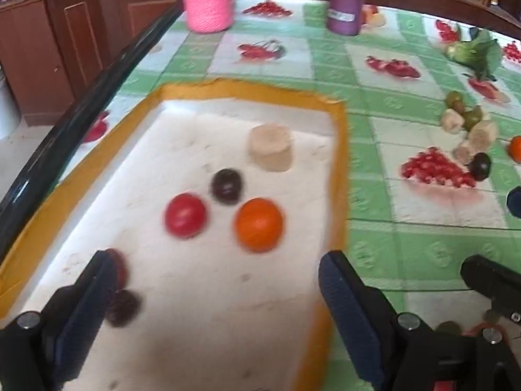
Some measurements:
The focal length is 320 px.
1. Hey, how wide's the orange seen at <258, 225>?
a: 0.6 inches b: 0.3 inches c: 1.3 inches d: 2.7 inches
c
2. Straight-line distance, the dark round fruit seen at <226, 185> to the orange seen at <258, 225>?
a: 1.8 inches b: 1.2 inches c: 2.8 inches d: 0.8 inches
a
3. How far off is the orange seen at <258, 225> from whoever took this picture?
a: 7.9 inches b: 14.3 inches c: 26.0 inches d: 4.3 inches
a
